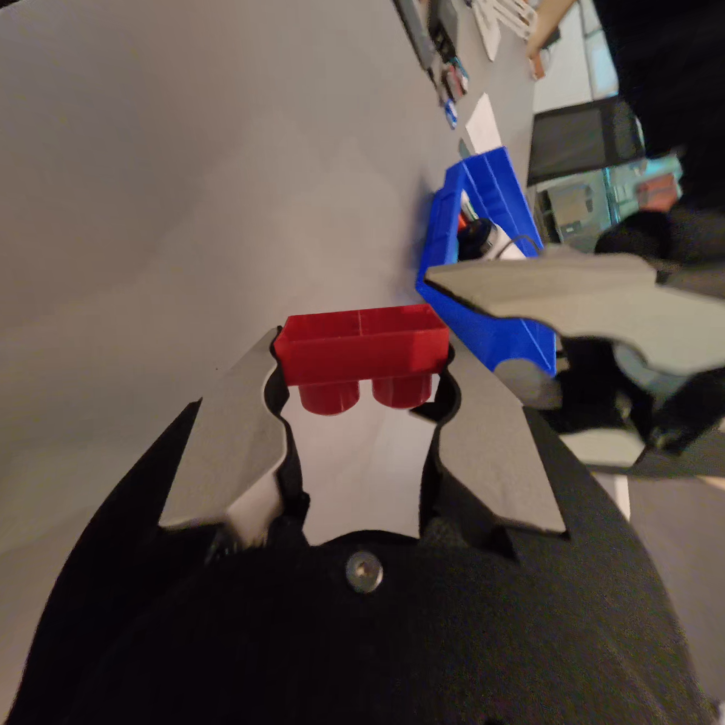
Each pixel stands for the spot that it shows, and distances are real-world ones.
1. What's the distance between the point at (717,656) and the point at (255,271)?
around 500 millimetres
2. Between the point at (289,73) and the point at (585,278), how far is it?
around 322 millimetres
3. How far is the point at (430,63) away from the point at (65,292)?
around 618 millimetres
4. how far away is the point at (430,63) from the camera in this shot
around 490 millimetres
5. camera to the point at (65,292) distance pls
around 149 millimetres
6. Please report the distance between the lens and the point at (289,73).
around 271 millimetres
